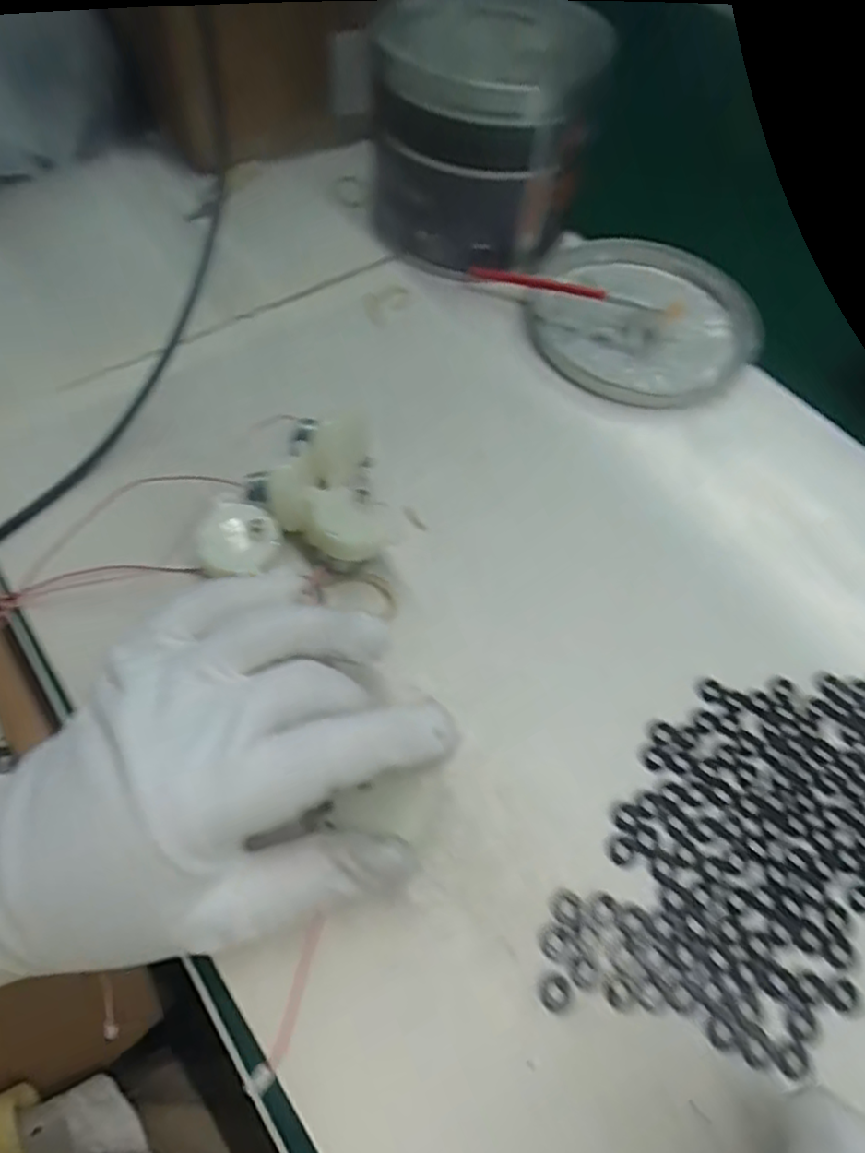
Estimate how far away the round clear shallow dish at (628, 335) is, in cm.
38.0
